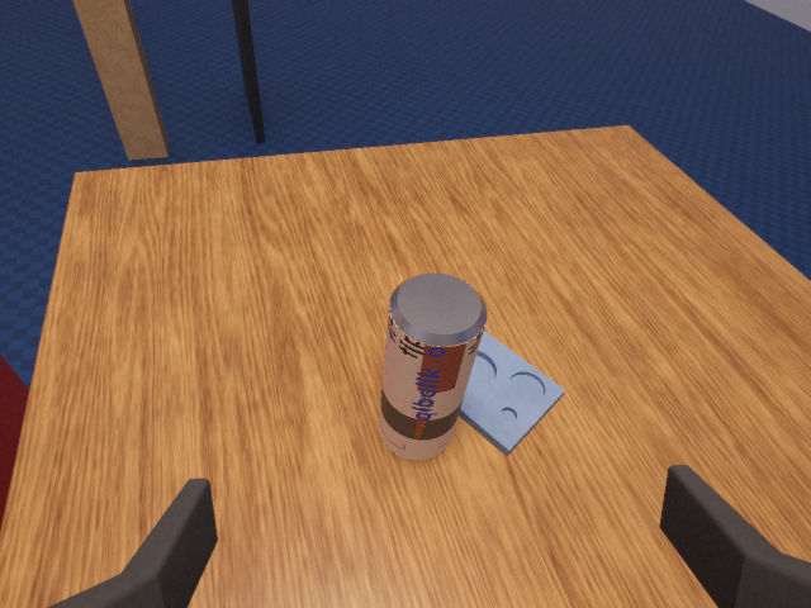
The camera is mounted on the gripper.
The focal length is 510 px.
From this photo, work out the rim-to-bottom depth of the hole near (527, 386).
0.4cm

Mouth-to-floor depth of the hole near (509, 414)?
0.4cm

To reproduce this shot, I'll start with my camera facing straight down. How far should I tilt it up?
43°

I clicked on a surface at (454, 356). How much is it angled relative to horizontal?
90°

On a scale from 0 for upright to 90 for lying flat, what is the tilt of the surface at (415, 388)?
0°

